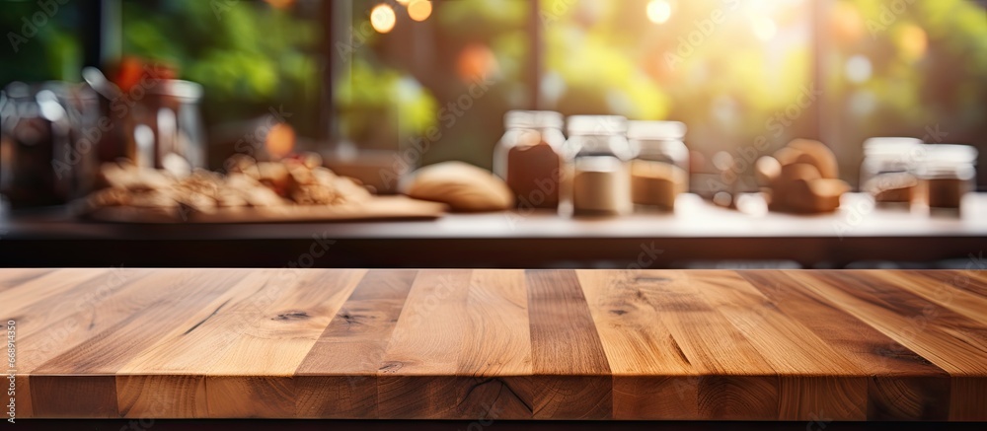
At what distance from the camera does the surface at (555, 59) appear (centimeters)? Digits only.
194

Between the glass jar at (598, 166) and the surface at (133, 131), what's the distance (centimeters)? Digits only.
63

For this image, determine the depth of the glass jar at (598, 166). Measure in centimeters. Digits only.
149

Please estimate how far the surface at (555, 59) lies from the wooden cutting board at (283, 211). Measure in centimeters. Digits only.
70

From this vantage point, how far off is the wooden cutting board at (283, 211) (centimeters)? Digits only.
140

